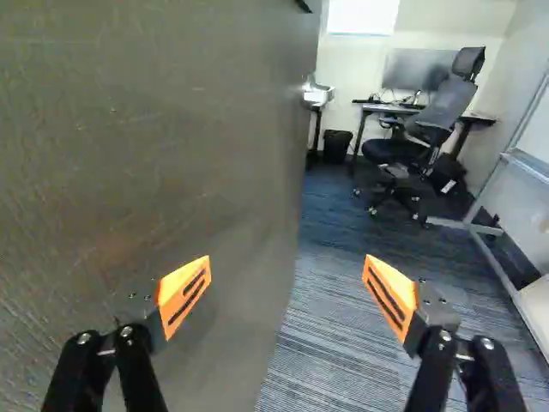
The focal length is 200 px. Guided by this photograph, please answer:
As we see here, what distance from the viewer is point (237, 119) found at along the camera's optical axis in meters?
0.24

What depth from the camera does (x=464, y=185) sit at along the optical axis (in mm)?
2180

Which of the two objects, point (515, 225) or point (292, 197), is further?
point (515, 225)

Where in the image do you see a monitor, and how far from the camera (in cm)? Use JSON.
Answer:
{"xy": [419, 68], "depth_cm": 211.9}

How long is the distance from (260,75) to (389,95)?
9.133 ft

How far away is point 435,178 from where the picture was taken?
2.38m

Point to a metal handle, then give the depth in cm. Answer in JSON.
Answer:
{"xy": [319, 92], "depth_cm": 48.8}

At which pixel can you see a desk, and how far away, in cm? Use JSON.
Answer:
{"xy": [390, 110], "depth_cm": 211.1}

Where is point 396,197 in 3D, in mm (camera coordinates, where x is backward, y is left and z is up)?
(-2044, -1148, 162)

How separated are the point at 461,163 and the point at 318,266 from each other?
2255 millimetres

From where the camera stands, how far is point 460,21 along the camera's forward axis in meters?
1.90

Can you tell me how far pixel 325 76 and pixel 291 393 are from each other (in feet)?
9.73

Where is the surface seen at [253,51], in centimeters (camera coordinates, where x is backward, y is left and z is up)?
(-24.6, 3.5, 19.7)

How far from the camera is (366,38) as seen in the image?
2.18 metres

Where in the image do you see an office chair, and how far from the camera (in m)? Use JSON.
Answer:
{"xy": [399, 153], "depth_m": 1.627}

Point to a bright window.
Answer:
(362,16)

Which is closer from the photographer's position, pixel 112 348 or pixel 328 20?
pixel 112 348

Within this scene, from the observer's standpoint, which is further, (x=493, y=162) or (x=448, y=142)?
(x=448, y=142)

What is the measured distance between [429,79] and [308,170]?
5.205 ft

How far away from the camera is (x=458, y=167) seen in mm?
2183

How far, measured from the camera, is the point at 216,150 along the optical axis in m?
0.22

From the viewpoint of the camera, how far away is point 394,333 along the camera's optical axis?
99.8cm
